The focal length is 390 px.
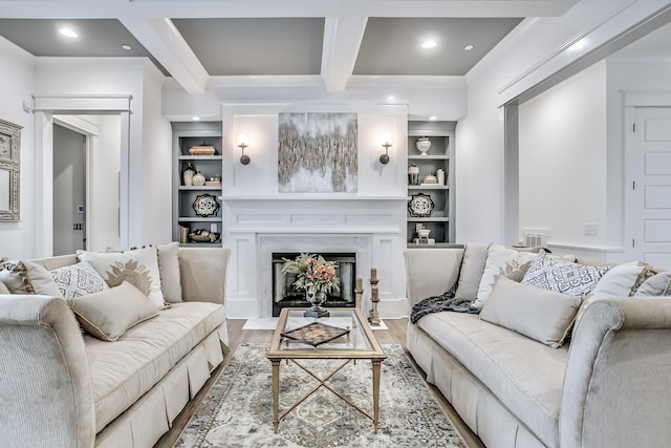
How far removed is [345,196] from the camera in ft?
14.6

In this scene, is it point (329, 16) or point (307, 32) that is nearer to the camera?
point (329, 16)

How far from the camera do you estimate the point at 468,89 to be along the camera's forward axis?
4.67 meters

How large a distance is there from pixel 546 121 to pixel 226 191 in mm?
3900

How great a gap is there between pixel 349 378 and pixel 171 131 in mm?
3862

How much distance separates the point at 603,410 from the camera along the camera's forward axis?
1280 millimetres

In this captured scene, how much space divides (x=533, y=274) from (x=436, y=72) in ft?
9.61

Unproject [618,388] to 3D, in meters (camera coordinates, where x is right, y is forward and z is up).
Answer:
(0.93, 1.28, -0.54)

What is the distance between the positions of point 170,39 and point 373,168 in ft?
7.98

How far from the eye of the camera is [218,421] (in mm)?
2121

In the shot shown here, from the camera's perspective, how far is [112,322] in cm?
206

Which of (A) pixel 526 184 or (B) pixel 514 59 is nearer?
(B) pixel 514 59

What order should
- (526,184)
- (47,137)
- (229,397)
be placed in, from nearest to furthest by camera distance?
(229,397) < (47,137) < (526,184)

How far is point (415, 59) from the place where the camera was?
13.3ft

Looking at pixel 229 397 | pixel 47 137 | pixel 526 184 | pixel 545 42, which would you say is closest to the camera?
pixel 229 397

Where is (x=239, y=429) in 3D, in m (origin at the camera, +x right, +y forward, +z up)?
(-0.50, 2.03, -1.07)

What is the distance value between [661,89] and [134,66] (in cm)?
526

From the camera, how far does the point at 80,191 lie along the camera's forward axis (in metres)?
5.55

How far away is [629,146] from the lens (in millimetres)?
3713

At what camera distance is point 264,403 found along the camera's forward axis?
2.32m

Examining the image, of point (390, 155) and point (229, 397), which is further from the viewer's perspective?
point (390, 155)

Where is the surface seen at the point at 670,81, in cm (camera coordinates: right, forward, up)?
(322, 375, 137)

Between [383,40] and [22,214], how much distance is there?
393 cm
